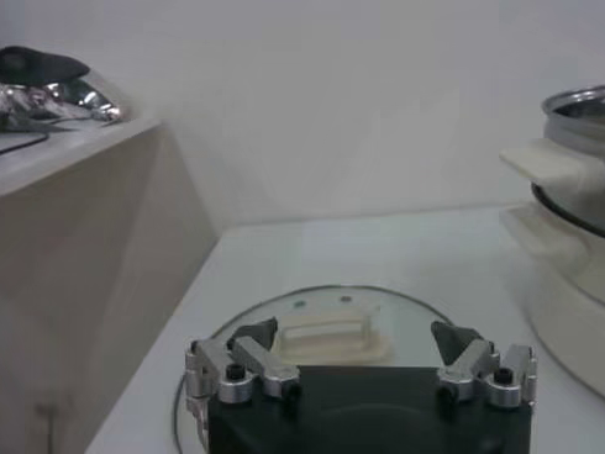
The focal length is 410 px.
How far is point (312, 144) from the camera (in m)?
0.659
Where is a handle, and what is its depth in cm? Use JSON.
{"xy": [561, 169], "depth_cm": 27.6}
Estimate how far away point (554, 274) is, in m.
0.353
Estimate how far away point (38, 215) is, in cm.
72.2
